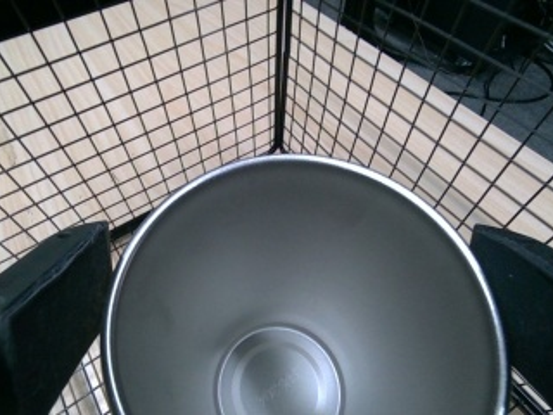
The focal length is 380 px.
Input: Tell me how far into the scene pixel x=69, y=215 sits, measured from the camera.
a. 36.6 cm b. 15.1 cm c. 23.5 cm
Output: c
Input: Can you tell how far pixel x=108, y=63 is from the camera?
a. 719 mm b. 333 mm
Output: b
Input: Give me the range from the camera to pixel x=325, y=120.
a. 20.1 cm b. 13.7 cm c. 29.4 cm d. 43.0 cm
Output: c
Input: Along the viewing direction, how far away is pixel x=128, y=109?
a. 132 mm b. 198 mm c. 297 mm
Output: c
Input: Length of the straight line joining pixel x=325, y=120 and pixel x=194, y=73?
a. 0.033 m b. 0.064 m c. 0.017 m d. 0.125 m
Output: d
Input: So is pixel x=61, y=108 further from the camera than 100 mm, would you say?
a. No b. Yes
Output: b
